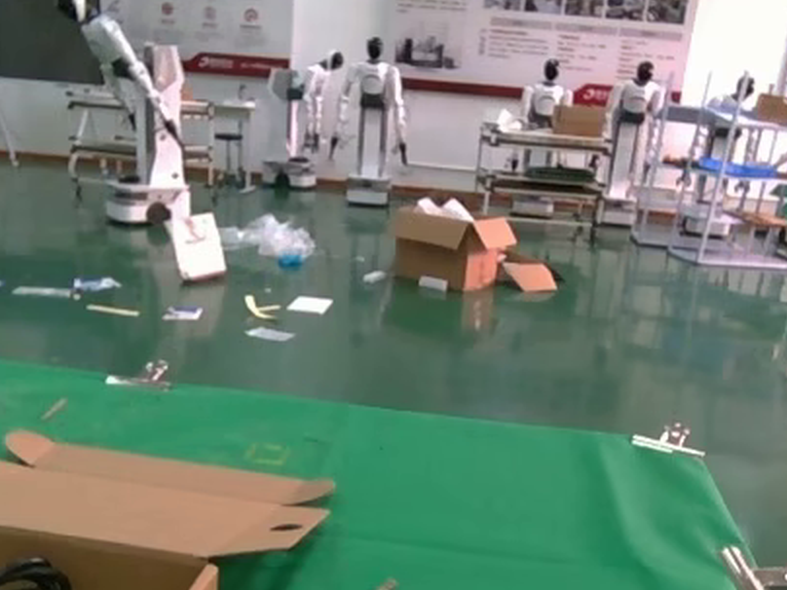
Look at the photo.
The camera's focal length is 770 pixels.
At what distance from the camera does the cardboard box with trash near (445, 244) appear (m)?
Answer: 4.339 m
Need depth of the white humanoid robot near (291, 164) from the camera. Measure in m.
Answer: 7.028 m
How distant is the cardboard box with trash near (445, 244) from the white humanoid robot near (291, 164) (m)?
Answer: 3.236 m
